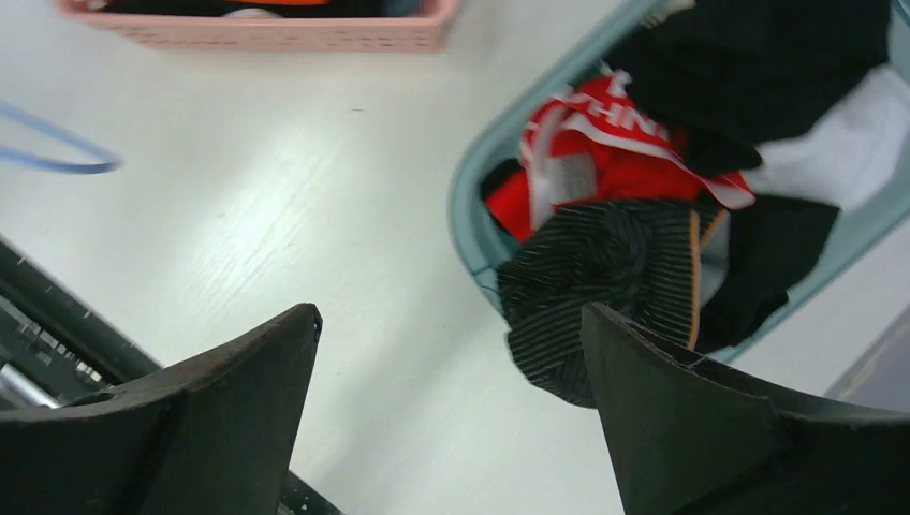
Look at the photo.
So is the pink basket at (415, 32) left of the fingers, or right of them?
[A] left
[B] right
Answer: A
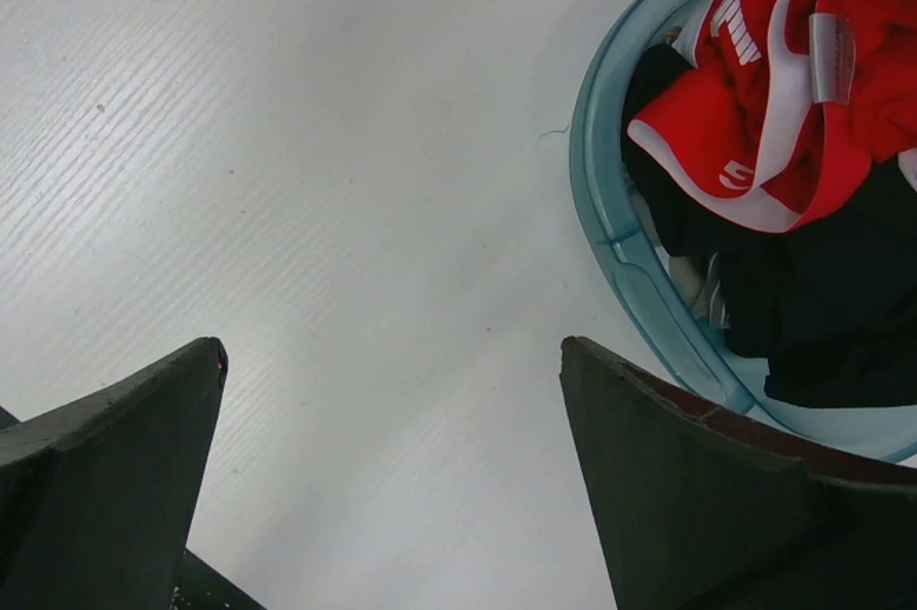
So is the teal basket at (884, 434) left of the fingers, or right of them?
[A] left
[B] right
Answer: B
